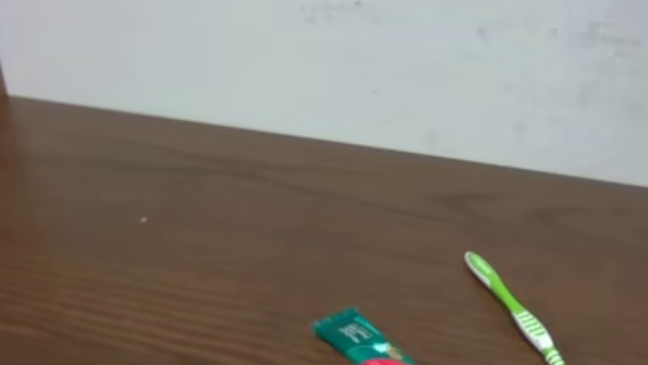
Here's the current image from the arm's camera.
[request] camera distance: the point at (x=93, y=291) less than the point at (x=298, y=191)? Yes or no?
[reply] Yes
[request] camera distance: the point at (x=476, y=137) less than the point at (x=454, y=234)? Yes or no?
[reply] No
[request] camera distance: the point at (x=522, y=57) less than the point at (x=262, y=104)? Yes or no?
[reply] Yes
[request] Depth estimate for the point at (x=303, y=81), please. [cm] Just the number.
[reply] 63.0
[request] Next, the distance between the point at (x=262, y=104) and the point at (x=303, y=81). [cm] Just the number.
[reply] 5.6
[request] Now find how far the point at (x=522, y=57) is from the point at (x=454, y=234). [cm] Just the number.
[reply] 20.1
